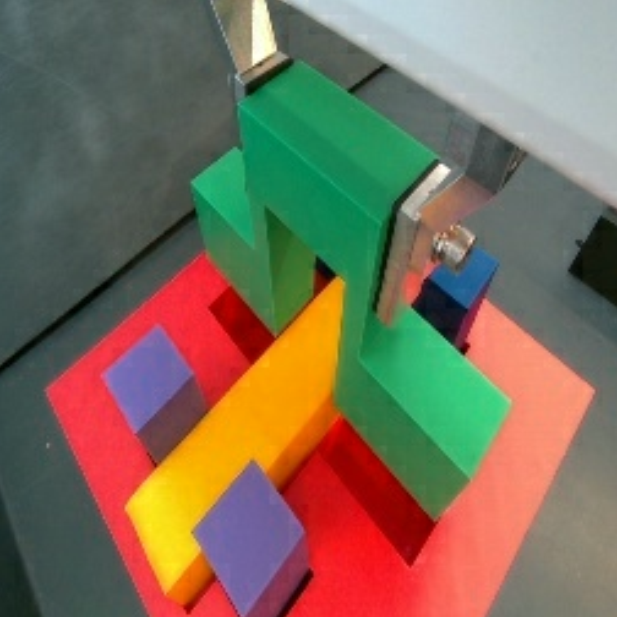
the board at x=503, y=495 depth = 7.6 in
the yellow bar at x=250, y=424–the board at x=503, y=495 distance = 5.1 in
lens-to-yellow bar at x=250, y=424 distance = 7.3 in
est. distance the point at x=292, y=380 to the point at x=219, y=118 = 10.0 in
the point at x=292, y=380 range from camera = 7.7 in
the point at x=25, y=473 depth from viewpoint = 10.1 in
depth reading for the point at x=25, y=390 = 11.3 in
